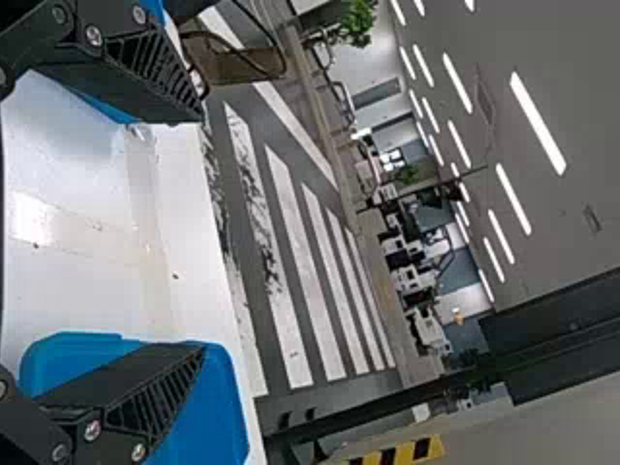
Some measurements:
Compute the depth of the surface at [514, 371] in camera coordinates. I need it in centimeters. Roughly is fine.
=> Looks like 146 cm.
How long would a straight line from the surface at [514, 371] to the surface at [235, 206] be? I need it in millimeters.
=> About 1997 mm apart.
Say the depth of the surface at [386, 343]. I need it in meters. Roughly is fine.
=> It's roughly 6.29 m from the lens.
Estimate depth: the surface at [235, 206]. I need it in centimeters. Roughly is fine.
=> Depth: 287 cm.
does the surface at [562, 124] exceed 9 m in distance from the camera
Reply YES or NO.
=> NO.
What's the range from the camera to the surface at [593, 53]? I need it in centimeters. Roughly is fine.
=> I'd say 287 cm.
